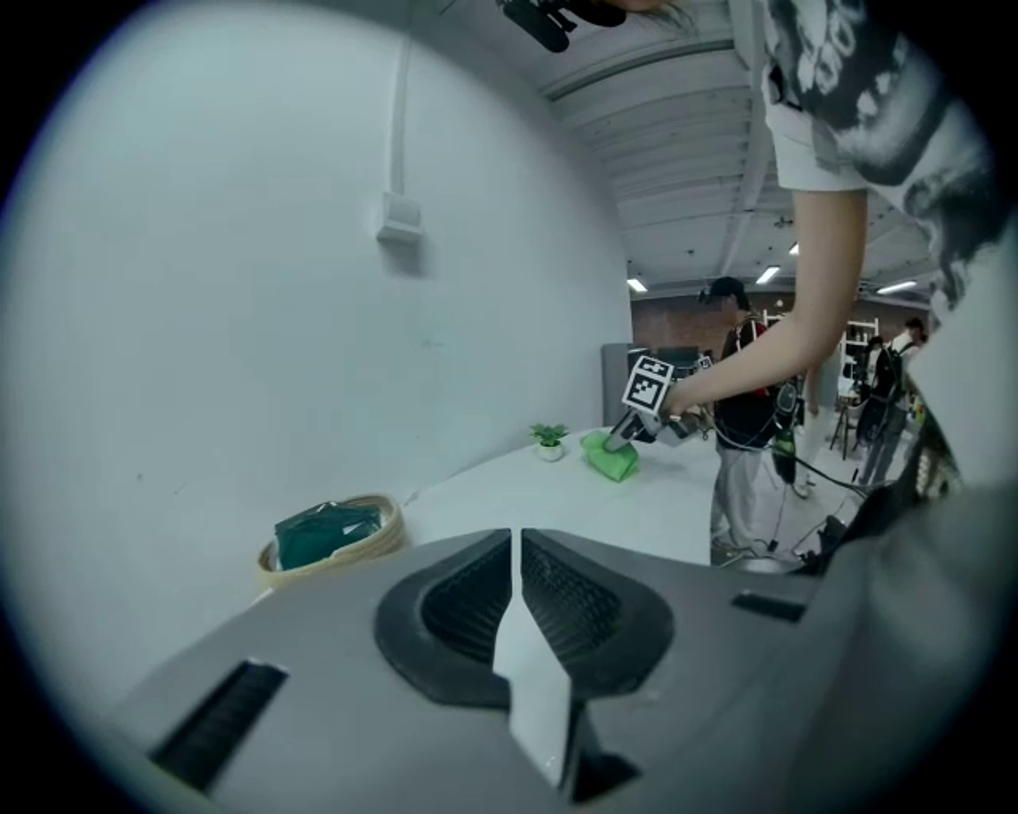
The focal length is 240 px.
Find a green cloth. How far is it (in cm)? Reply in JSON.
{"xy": [621, 465], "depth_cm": 46.8}
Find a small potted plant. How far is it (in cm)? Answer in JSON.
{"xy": [549, 436], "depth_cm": 58.1}
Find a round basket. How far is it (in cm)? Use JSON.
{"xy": [390, 538], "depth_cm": 28.3}
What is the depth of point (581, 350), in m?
1.097
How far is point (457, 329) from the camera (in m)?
0.556
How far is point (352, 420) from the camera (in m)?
0.389
